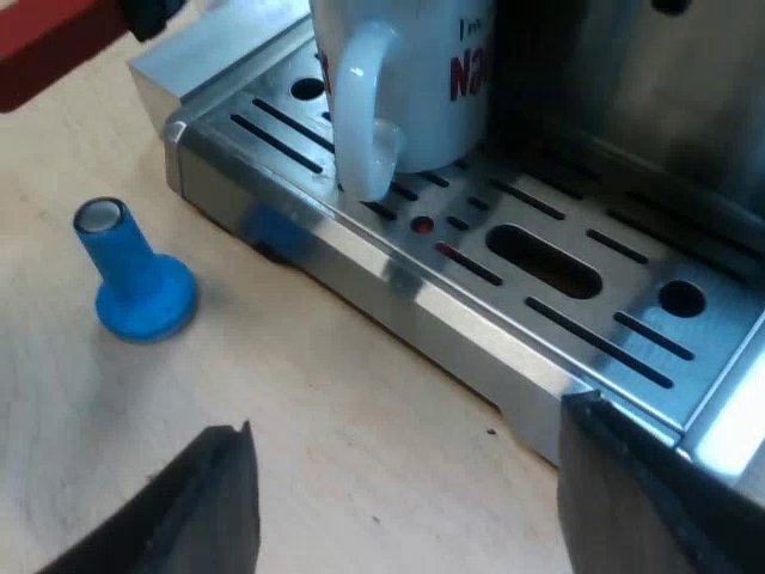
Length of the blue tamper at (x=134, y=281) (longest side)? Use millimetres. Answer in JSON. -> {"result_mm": 74}
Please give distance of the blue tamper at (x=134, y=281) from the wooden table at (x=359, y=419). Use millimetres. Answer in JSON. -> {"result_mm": 127}
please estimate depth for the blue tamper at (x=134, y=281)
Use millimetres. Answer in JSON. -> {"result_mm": 354}
